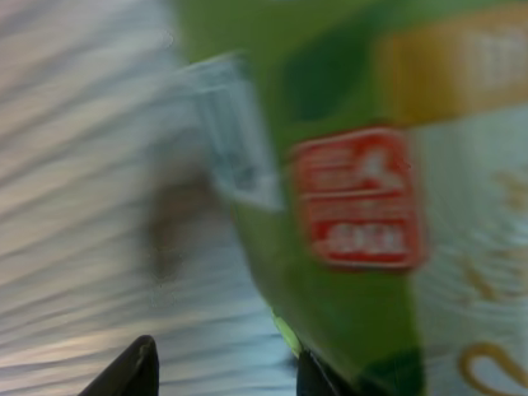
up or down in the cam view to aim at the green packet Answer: up
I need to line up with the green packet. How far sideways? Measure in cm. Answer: right by 3 centimetres
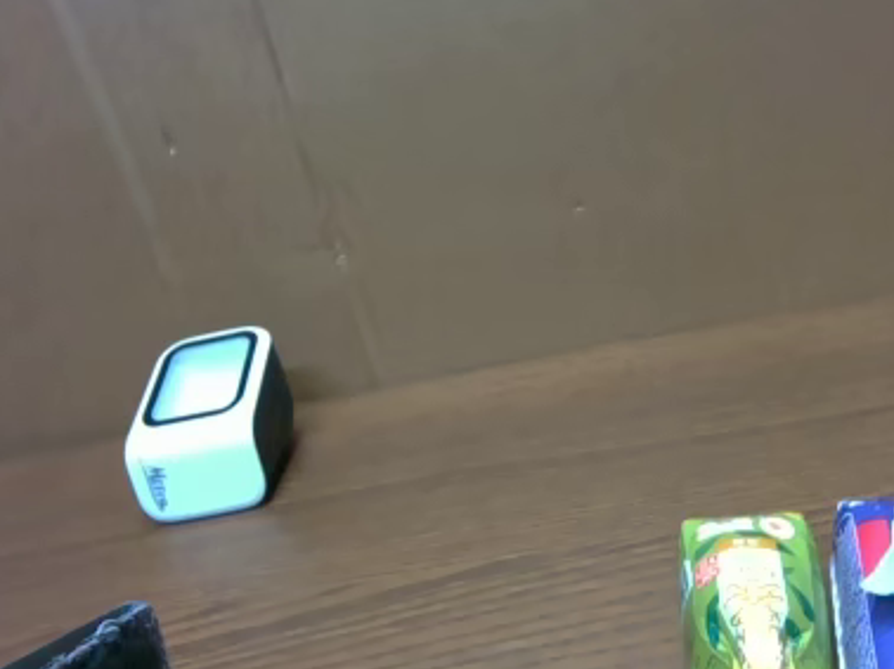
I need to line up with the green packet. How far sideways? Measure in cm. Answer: right by 8 centimetres
